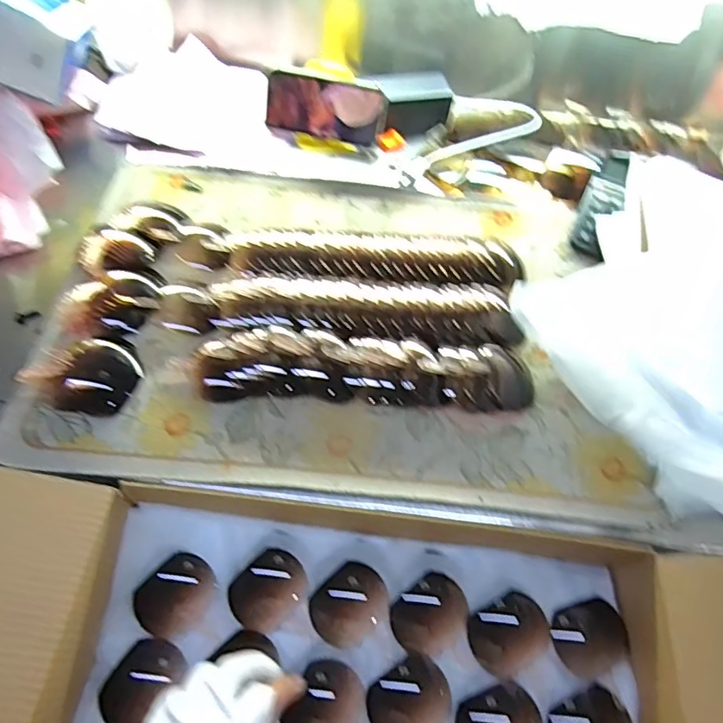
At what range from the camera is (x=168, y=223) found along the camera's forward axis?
58.1cm

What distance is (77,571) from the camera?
15.69 inches

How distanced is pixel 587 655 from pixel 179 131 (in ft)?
2.39

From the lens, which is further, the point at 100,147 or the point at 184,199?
the point at 100,147

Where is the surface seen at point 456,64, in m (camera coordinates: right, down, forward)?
(0.136, -0.423, 0.760)

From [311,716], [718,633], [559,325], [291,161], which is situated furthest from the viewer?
[291,161]

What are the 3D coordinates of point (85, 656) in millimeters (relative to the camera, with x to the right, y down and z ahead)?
(-214, 230, 415)

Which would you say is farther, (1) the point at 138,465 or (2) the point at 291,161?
(2) the point at 291,161

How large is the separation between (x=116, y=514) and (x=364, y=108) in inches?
21.26

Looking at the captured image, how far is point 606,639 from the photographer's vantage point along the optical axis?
0.46 meters

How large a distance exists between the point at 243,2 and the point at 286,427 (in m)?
0.79

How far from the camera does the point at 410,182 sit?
681mm

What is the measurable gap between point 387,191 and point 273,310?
8.99 inches

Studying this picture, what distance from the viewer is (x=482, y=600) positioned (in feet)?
1.52

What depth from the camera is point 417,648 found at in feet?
1.52

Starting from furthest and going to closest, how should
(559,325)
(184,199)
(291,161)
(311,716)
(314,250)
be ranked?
(291,161) → (184,199) → (314,250) → (559,325) → (311,716)

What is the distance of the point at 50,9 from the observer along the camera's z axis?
62.7 centimetres

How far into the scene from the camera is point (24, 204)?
58.4cm

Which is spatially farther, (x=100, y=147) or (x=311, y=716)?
(x=100, y=147)

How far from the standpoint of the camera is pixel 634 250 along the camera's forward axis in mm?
576

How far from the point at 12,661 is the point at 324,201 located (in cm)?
51.7

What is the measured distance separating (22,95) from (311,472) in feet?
1.86

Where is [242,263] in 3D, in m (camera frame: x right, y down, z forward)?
(-0.128, -0.105, 0.572)
